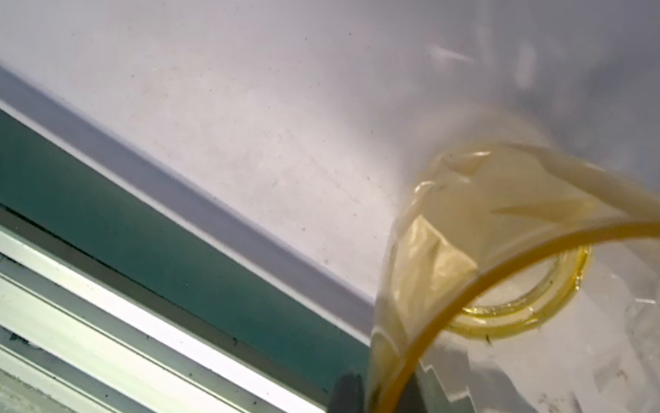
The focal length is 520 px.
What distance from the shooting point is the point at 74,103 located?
19.4cm

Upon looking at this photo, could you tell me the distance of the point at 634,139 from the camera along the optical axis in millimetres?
169

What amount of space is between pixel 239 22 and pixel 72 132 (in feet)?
0.239

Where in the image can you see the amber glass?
(496, 189)

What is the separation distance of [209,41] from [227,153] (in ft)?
0.129

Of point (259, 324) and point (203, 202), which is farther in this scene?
point (259, 324)

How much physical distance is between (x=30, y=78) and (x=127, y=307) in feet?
0.308

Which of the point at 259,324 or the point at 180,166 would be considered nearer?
the point at 180,166

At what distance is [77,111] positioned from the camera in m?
0.195

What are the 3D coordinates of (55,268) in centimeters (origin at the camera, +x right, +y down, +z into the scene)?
(-11.2, 2.1, 22.8)

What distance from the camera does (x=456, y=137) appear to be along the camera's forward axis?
179 millimetres

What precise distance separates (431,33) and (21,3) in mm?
149

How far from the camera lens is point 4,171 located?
216mm

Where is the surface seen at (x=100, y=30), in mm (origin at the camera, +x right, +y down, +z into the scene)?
(-83, -61, 185)

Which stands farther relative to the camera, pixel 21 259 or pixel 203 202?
pixel 21 259

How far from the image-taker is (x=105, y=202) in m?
0.213

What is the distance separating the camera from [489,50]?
16.6 centimetres

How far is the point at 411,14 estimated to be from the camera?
166mm
